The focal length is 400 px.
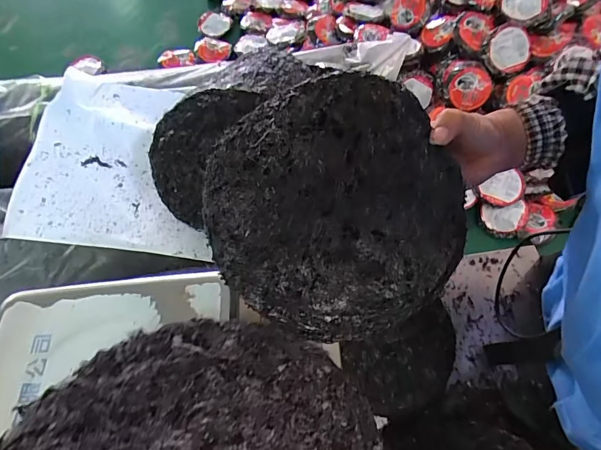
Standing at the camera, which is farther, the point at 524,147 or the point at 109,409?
the point at 524,147

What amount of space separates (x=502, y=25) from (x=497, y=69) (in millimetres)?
154

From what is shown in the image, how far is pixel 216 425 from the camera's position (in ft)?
0.826

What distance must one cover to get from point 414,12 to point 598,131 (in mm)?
1341

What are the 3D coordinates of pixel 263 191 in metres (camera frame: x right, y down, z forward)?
(-0.028, -0.028, 0.324)

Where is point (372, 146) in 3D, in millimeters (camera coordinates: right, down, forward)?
(57, -62, 311)

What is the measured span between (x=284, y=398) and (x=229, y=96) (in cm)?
44.1

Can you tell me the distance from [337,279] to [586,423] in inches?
11.41

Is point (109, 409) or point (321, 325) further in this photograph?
point (321, 325)

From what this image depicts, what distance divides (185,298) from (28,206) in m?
0.309

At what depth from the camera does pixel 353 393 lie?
27.4cm

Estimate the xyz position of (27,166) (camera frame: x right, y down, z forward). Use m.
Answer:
(-0.376, -0.083, 0.591)

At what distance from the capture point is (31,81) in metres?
0.726

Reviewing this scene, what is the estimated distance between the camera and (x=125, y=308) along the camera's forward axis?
407 mm

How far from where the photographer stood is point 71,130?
0.601 metres

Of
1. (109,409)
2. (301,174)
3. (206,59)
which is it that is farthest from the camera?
(206,59)

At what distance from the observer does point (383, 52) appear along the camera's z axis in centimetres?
63.6

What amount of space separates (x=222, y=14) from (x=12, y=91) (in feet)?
5.040

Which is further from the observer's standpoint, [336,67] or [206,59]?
[206,59]

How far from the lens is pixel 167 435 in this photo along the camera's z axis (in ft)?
0.814

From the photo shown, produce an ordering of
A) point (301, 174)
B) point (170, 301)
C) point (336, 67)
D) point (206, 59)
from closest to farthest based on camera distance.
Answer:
1. point (301, 174)
2. point (170, 301)
3. point (336, 67)
4. point (206, 59)

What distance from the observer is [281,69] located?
0.598m

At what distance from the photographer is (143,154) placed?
0.602 metres
